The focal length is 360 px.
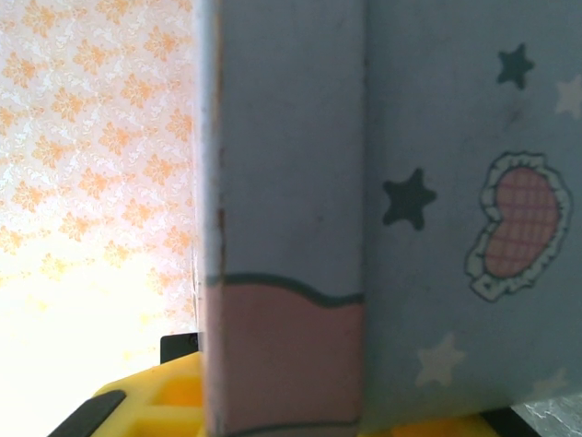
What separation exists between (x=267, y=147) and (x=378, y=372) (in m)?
0.038

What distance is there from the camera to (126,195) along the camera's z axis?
26.75 inches

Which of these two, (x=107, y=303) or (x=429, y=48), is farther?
(x=107, y=303)

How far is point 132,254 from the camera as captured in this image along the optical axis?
2.312ft

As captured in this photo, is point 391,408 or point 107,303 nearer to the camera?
point 391,408

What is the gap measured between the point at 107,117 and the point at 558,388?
2.386 feet

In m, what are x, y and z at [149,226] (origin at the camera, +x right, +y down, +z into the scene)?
(-0.273, 0.015, 0.696)

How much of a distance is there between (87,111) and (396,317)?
28.67 inches

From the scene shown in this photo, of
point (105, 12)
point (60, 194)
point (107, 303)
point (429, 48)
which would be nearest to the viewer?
point (429, 48)

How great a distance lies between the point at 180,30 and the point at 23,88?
292 millimetres

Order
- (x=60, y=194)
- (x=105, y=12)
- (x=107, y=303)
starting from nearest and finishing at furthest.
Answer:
(x=105, y=12) → (x=60, y=194) → (x=107, y=303)

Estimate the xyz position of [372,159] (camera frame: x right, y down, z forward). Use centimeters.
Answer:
(1.2, -0.8, 5.1)

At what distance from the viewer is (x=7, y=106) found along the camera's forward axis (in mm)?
628

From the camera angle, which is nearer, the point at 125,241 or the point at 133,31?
the point at 133,31

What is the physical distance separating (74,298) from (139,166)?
0.298 m

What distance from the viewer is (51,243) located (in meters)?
0.687

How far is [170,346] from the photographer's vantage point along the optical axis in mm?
178

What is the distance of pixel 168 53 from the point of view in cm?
63.2

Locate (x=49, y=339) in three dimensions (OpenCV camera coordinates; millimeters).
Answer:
(-489, 245, 727)

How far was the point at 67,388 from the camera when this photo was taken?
29.72 inches

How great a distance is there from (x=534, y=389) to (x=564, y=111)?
0.047m

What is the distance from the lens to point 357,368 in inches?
2.11

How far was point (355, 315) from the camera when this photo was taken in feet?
0.174
